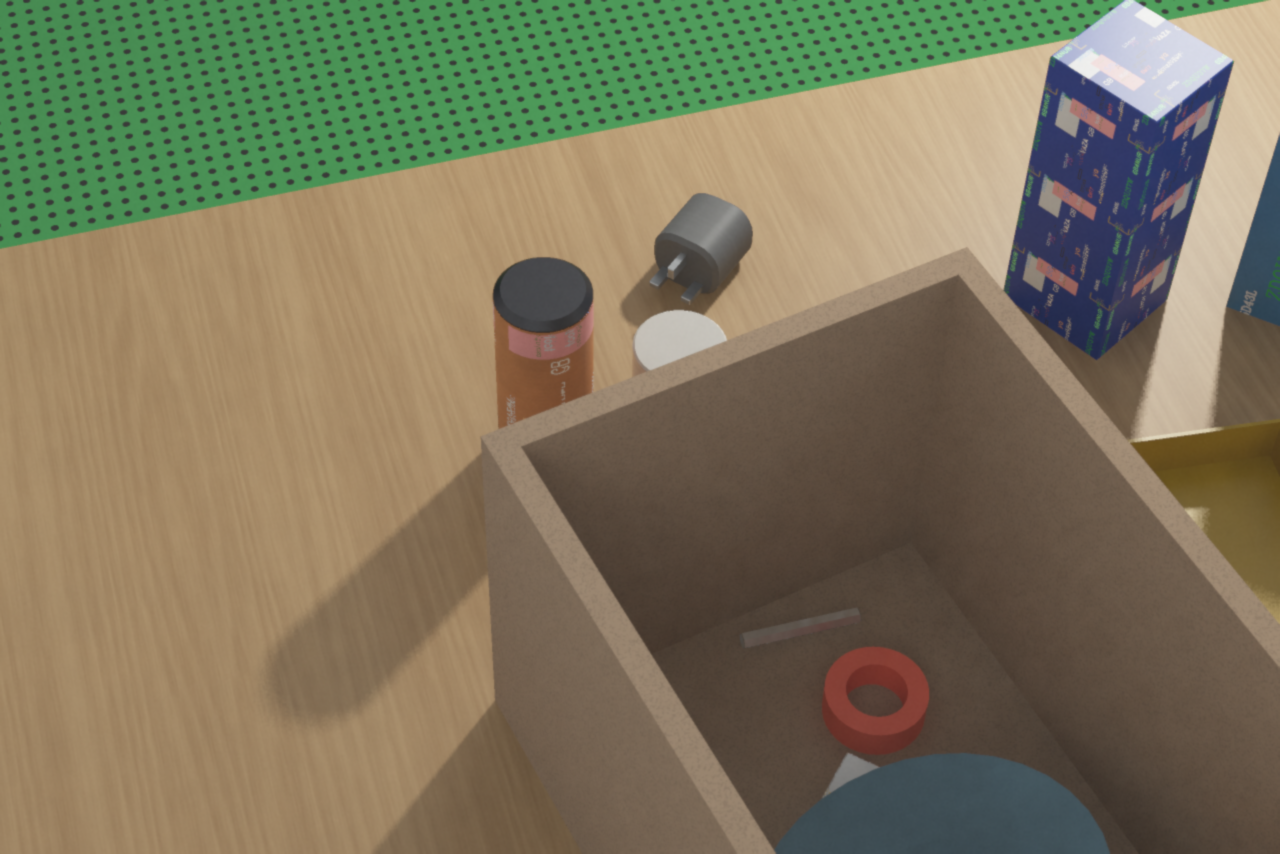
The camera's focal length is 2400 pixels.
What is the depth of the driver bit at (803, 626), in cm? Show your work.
Real size ≈ 6.7 cm
Edges: (740, 641), (860, 614)
Apparent size = √((860 − 740)² + (641 − 614)²) = 123 px
Depth = focal length × real size / apparent size = 2400 × 6.7 / 123 = 130.7 cm
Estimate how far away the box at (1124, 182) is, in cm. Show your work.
Real size ≈ 10.0 cm
Edges: (1030, 156), (1194, 202)
Apparent size = √((1194 − 1030)² + (202 − 156)²) = 170 px
Depth = focal length × real size / apparent size = 2400 × 10.0 / 170 = 141.2 cm
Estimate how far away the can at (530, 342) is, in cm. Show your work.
Real size ≈ 5.2 cm
Edges: (495, 344), (593, 339)
Apparent size = √((593 − 495)² + (344 − 339)²) = 98 px
Depth = focal length × real size / apparent size = 2400 × 5.2 / 98 = 127.3 cm
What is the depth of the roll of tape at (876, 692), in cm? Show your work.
Real size ≈ 5.7 cm
Edges: (864, 752), (885, 648)
Apparent size = √((885 − 864)² + (752 − 648)²) = 106 px
Depth = focal length × real size / apparent size = 2400 × 5.7 / 106 = 129.1 cm
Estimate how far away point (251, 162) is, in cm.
235.6
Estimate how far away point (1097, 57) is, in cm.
129.0
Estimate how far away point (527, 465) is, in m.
1.074
